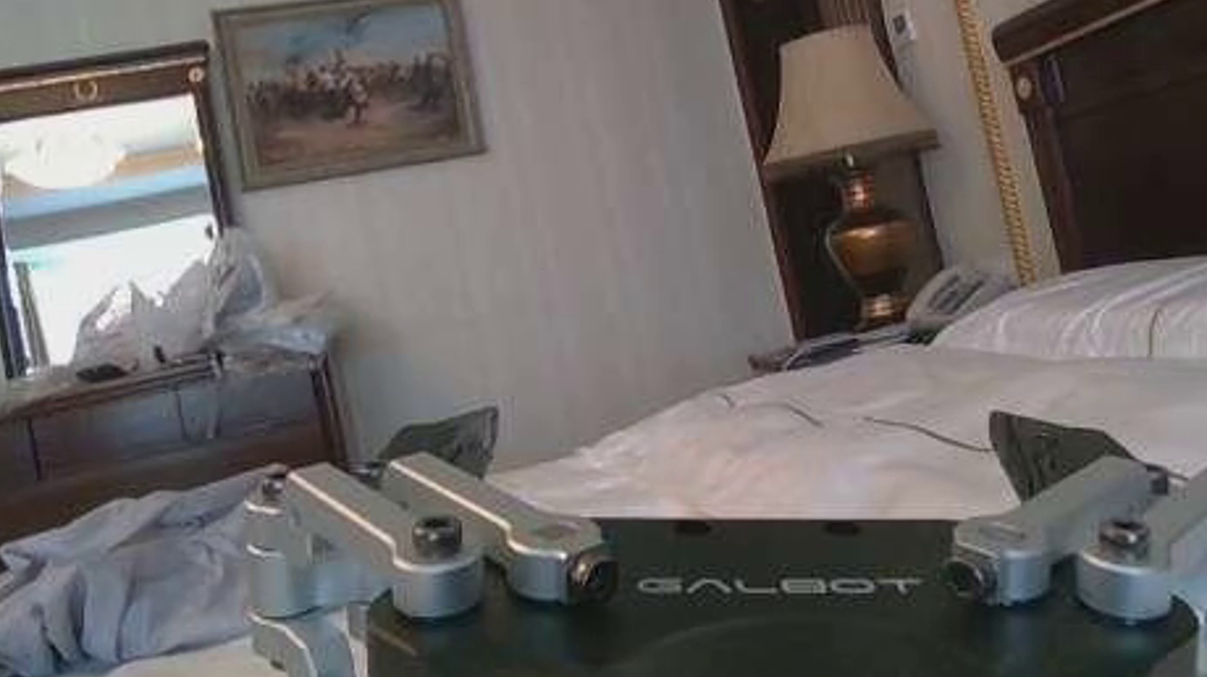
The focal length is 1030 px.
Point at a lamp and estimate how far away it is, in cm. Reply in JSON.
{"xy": [848, 114], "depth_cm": 237.9}
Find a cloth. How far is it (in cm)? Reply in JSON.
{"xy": [143, 578], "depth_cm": 95.4}
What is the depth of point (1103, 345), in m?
1.40
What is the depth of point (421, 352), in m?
3.46
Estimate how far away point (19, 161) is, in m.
3.17
